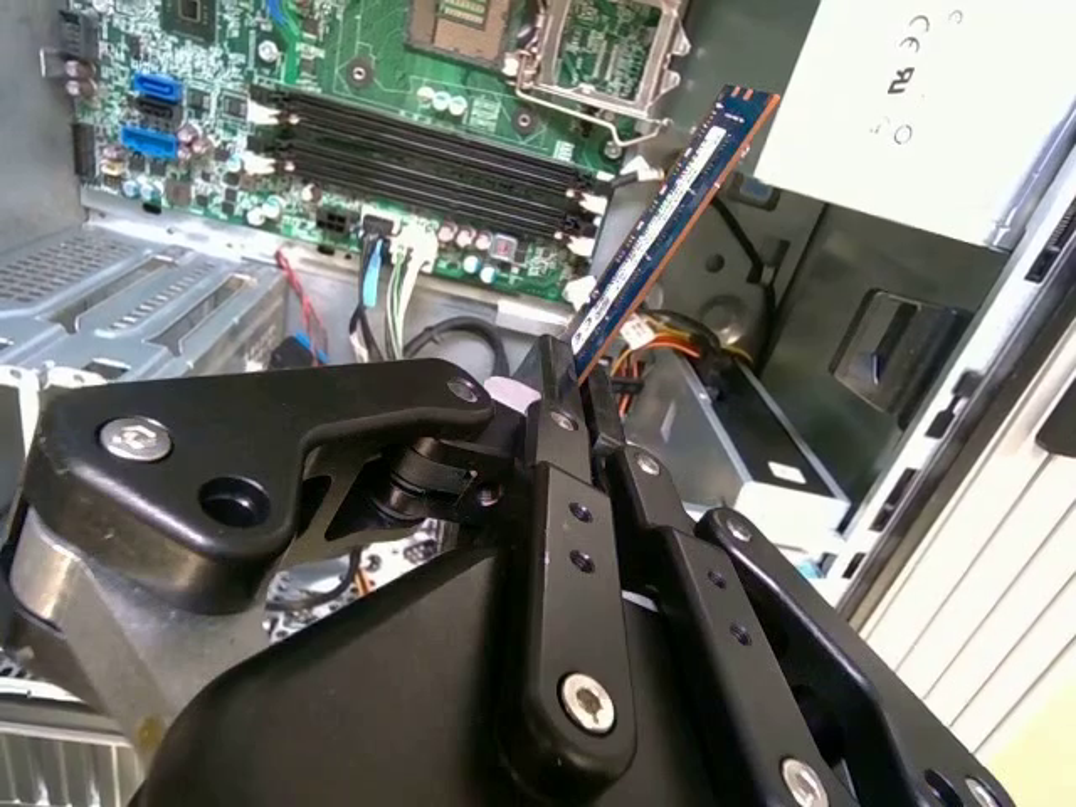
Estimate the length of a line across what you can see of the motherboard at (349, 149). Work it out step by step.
Actual size: about 25.0 cm
Edge pixels: (76, 149), (622, 149)
Apparent size = 622 - 76 = 546 px
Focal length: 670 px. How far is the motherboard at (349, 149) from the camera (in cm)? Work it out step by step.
Distance from the camera = focal length * actual size / apparent size = 670 * 25.0 / 546 = 30.7 cm
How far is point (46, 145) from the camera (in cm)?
28.5
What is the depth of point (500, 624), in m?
0.076
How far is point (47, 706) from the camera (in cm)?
24.9
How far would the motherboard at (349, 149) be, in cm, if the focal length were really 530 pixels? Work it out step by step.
Distance from the camera = focal length * actual size / apparent size = 530 * 25.0 / 546 = 24.3 cm
